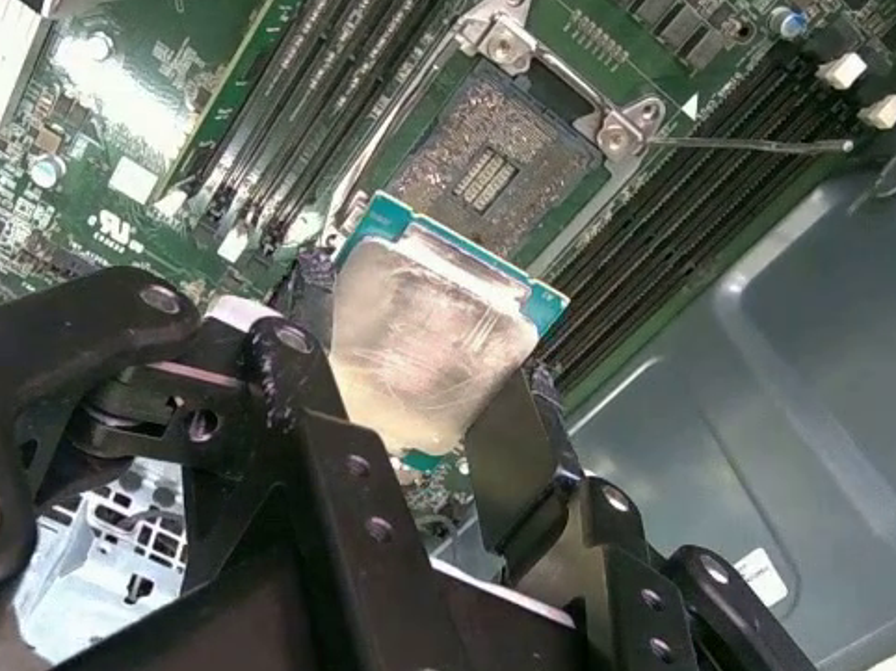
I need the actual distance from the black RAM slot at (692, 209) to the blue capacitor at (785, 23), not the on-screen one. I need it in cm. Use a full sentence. The Euclidean distance from the black RAM slot at (692, 209) to the blue capacitor at (785, 23) measures 5.9 cm.
